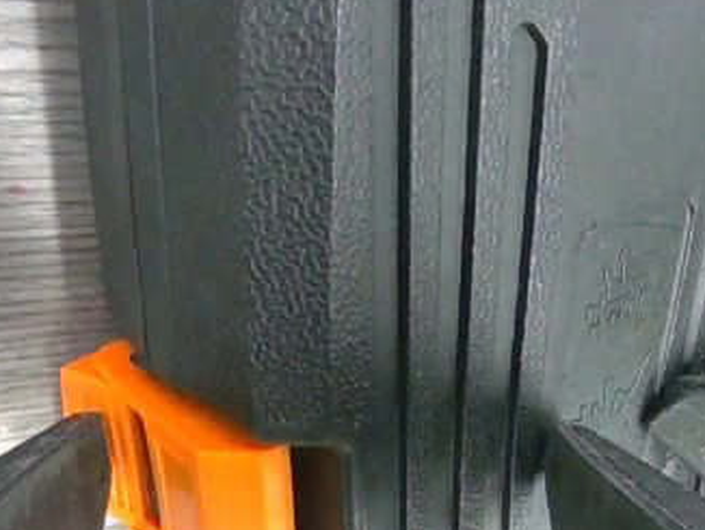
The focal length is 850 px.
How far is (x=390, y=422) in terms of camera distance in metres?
0.117

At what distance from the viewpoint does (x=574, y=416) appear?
0.489 feet

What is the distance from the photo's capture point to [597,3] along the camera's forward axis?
0.121 meters

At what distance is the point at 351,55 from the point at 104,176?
0.048 m

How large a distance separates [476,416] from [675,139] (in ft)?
0.187

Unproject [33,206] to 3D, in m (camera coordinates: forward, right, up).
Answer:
(0.149, -0.056, 0.010)

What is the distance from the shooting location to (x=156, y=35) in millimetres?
102

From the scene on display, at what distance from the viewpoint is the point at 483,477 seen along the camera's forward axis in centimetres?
13.3

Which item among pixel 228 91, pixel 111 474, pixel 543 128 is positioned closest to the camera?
pixel 228 91

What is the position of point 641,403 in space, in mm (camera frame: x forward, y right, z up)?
(162, 56, -27)

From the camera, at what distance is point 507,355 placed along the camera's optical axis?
130 millimetres

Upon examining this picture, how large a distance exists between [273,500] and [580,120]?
0.070m

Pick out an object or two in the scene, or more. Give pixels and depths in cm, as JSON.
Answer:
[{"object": "orange latch", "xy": [197, 509], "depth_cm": 11.4}]

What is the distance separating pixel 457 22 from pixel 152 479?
3.08 inches

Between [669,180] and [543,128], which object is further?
[669,180]

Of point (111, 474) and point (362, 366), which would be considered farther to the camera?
point (111, 474)

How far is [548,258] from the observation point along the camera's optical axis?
0.129 m

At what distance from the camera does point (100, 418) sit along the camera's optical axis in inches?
5.52
